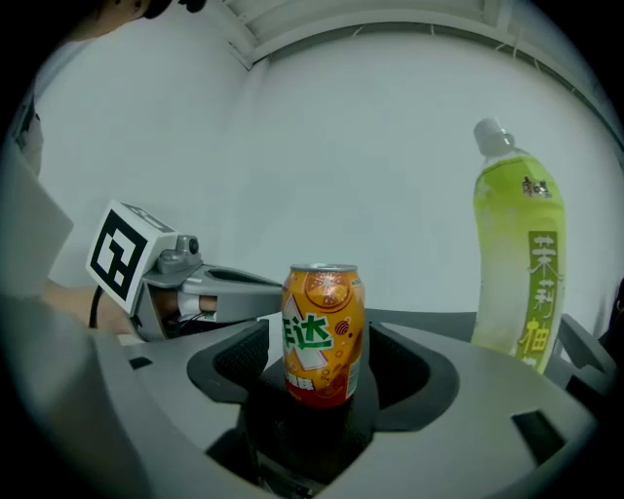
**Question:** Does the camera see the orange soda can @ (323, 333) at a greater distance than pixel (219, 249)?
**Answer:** No

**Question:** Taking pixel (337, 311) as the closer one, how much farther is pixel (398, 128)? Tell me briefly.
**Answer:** From the viewpoint, pixel (398, 128) is farther than pixel (337, 311) by approximately 29.3 centimeters.

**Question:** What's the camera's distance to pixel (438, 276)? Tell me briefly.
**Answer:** The distance between the lens and pixel (438, 276) is 32.8 centimeters.

